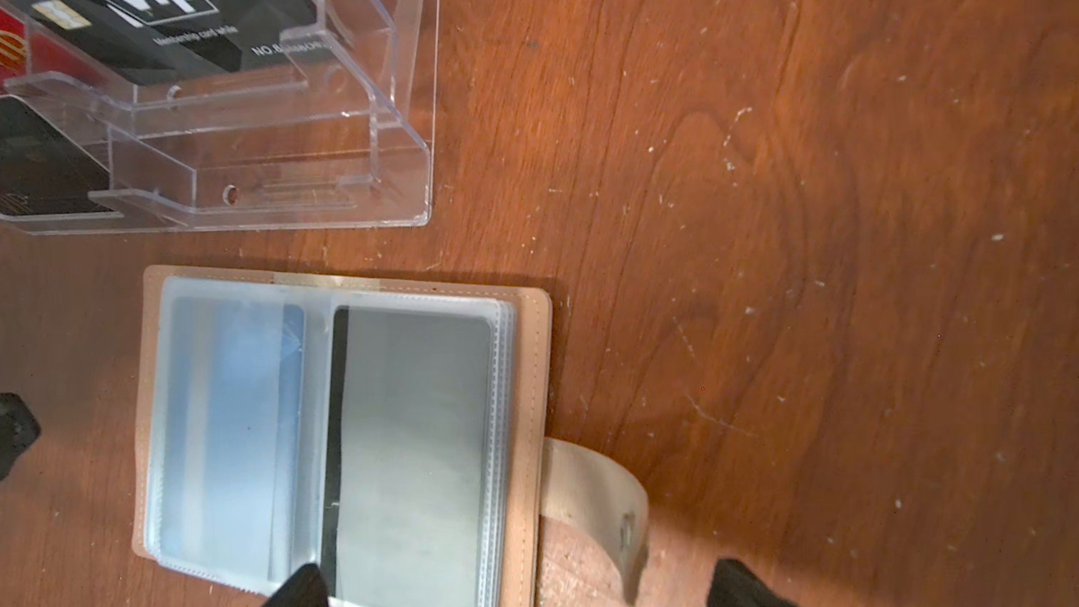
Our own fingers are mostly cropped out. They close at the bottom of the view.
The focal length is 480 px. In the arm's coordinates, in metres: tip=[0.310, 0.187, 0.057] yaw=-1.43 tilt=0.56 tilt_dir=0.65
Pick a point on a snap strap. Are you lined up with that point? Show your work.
Snap strap: at (594, 491)
Spot straight below the gripper: (562, 501)
Error right in the picture ≈ 0.010 m
Error up in the picture ≈ 0.004 m
Picture right, in the arm's axes = (cos(yaw), sin(yaw)) = (cos(-1.43), sin(-1.43)) = (0.140, -0.990)
Picture up, in the arm's axes = (-sin(yaw), cos(yaw)) = (0.990, 0.140)
Move = error right × picture right + error up × picture up = 0.010 × (0.140, -0.990) + 0.004 × (0.990, 0.140) = (0.005, -0.009) m
Target = tip + move = (0.310, 0.187) + (0.005, -0.009) = (0.315, 0.178) m
Distance to move = √(0.005² + (-0.009)²) = 0.010 m
Lined up (within 0.02 m)? 0.010 < 0.02, so yes
